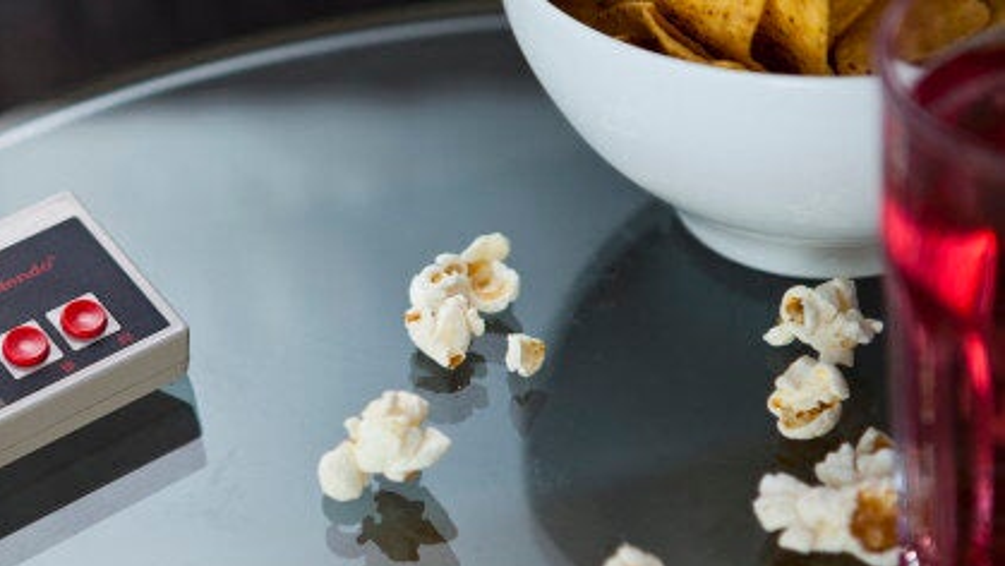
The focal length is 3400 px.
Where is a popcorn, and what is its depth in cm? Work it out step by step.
Pixel: (838, 504)
Edge pixels: (756, 516), (895, 495)
Size in pixels = √((895 - 756)² + (516 - 495)²) = 141 px
True size ≈ 3.0 cm
Depth = focal length · true size / size in pixels = 3400 · 3.0 / 141 = 72.3 cm
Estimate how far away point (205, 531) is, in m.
0.747
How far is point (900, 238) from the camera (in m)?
0.658
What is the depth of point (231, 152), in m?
0.855
